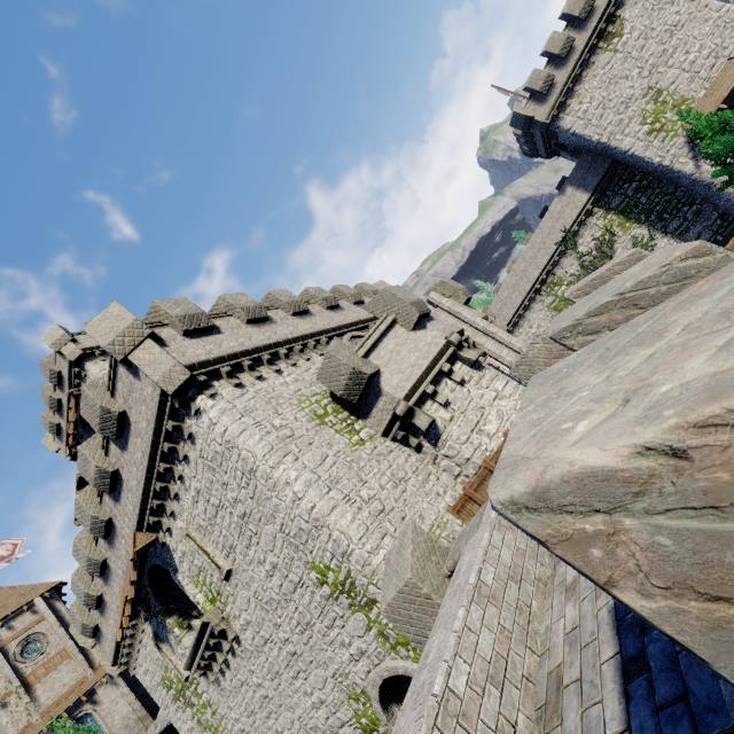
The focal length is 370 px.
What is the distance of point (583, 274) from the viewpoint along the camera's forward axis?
3519 cm

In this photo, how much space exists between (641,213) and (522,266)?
1033 centimetres

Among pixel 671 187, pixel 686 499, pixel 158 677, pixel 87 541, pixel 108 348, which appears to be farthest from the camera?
pixel 671 187

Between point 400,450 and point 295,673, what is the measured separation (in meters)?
8.33

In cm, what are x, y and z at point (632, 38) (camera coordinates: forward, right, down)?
(2795, 2022, -2503)

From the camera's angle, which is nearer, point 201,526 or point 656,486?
point 656,486

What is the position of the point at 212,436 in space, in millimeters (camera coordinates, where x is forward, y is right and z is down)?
(11570, -4863, 2188)

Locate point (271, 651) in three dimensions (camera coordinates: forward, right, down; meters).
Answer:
(12.91, -3.37, 10.02)

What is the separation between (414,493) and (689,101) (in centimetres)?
3625

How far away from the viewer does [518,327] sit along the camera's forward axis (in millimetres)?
39438

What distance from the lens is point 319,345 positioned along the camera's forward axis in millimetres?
17703

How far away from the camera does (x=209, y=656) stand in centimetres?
1448

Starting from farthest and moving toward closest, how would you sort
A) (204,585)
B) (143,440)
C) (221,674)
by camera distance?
(221,674)
(204,585)
(143,440)

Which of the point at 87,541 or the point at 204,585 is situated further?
the point at 87,541

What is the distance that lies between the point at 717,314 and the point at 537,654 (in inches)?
194

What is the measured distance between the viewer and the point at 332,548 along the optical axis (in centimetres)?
1017

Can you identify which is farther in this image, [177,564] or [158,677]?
[158,677]

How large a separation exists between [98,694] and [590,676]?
132 feet

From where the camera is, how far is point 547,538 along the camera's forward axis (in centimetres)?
100

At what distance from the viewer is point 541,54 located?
30625mm

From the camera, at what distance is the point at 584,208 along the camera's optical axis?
33.9 meters

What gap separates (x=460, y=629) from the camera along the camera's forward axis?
14.1ft

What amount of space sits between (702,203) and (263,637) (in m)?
42.7
